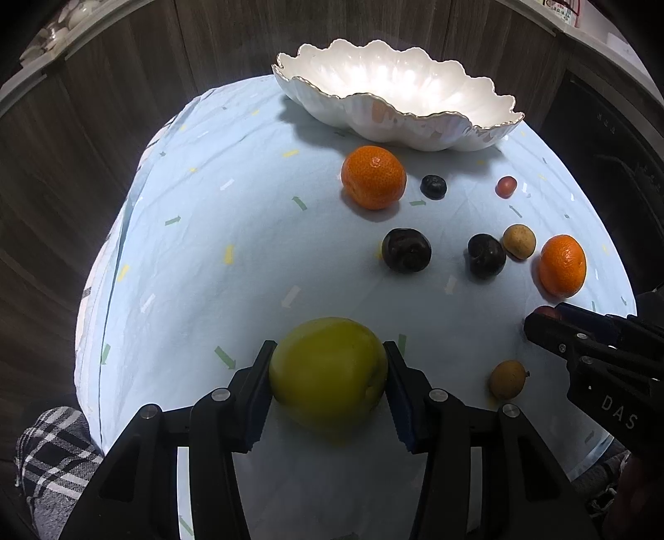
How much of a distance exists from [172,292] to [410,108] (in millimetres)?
325

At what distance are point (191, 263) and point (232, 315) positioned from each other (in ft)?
0.165

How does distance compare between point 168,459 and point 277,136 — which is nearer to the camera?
point 168,459

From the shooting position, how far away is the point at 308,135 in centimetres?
22.0

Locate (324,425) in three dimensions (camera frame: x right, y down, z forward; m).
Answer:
(-0.001, 0.049, 0.078)

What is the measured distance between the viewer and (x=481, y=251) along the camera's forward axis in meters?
0.138

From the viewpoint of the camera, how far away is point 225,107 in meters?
0.264

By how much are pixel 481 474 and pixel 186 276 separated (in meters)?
0.214

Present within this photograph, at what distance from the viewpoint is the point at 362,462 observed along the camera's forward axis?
101 mm

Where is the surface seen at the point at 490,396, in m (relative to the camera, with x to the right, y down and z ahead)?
(0.092, 0.065, 0.113)

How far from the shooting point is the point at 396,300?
14.2 cm

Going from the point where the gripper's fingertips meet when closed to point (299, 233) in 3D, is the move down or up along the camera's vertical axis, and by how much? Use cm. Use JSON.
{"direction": "up", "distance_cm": 6.6}

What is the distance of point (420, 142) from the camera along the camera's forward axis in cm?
17.7

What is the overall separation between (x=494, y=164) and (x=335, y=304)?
9.30 inches

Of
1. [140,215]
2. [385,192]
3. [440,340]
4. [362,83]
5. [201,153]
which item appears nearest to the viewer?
[440,340]

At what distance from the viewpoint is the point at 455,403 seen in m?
0.066

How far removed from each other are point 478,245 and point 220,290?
0.163m

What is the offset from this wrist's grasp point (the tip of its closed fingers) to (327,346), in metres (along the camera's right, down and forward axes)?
(0.000, -0.013, -0.047)

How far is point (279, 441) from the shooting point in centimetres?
10.6

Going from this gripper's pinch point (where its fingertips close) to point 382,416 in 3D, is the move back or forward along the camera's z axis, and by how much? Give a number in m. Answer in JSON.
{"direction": "back", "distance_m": 0.018}

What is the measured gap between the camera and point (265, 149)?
0.209 metres

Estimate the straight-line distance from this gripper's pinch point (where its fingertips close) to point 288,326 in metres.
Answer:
0.025

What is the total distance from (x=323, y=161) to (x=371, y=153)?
63 millimetres

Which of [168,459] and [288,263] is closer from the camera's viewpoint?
[168,459]

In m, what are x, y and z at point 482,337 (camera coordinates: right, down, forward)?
(0.092, 0.033, 0.130)

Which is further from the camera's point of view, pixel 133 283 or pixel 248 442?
pixel 133 283

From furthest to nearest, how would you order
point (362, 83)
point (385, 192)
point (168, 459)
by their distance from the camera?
point (362, 83), point (385, 192), point (168, 459)
